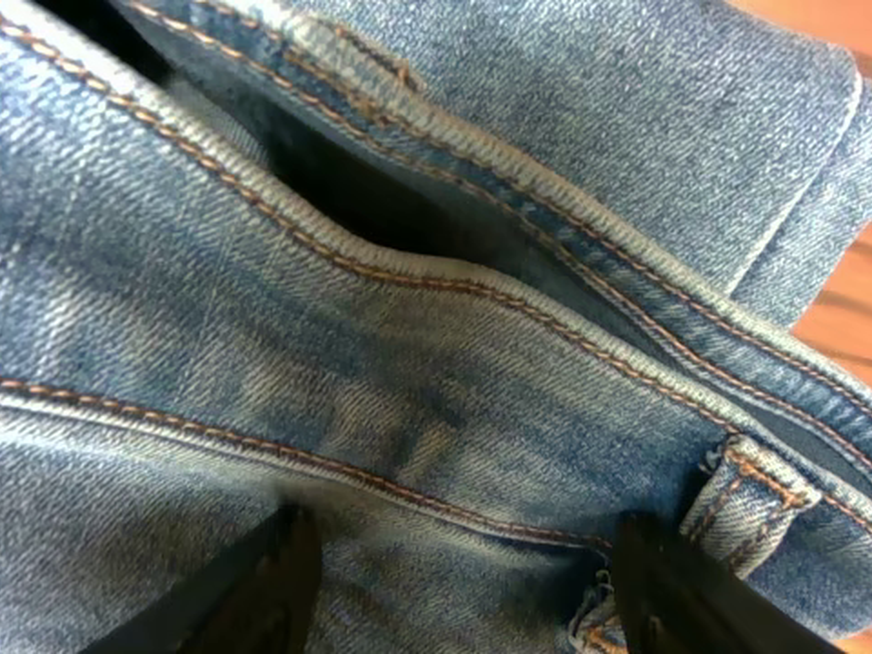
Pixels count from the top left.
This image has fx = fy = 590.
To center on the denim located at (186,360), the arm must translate left.
